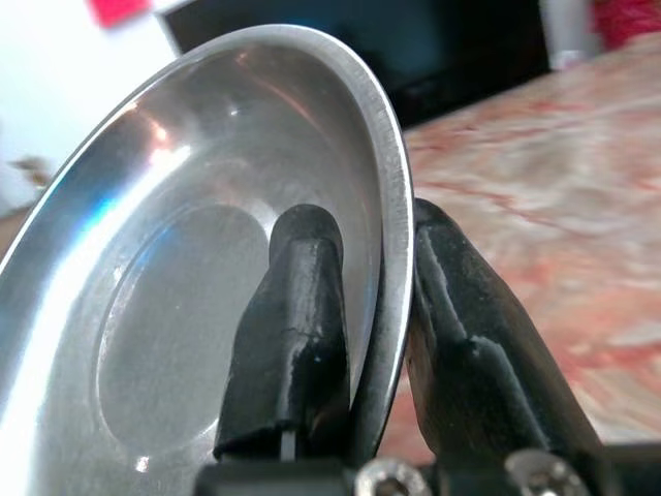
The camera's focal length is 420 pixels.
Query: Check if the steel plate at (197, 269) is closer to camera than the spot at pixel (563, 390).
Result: No
